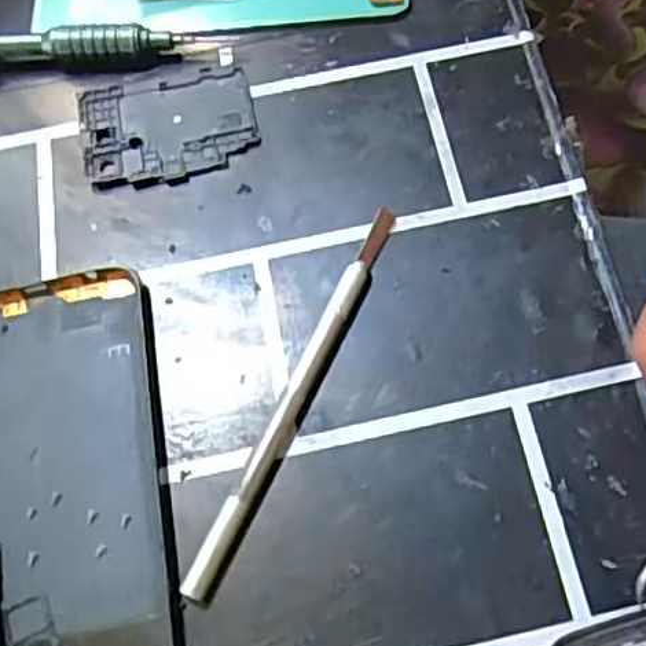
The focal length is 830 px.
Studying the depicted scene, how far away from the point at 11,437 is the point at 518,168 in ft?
0.656

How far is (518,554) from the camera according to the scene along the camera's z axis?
0.258 meters

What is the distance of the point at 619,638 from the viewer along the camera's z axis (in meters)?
0.236

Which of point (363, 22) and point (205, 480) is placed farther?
point (363, 22)

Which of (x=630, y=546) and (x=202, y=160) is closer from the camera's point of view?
(x=630, y=546)

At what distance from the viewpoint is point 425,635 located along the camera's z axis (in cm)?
25.3

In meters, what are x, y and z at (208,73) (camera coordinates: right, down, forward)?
(-0.046, -0.100, 0.327)

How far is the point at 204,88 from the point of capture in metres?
0.325

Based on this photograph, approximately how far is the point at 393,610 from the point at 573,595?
0.054 metres

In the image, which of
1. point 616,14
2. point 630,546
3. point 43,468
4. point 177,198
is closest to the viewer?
point 630,546

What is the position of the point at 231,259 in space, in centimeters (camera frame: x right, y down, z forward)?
(-3.3, -2.3, 30.2)

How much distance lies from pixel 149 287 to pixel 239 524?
0.293 feet

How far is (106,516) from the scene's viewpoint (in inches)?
10.76

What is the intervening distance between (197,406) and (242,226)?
6.7cm

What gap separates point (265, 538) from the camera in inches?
10.46

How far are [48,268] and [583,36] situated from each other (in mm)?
1153

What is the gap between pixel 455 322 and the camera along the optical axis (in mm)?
283

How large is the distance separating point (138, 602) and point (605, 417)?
0.512ft

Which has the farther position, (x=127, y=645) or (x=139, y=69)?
(x=139, y=69)

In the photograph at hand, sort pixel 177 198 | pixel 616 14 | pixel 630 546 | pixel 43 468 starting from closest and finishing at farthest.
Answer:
pixel 630 546, pixel 43 468, pixel 177 198, pixel 616 14

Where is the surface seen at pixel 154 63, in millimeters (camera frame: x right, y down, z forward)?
(-67, -104, 329)

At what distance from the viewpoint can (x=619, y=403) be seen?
269 mm

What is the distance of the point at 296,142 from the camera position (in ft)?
1.031
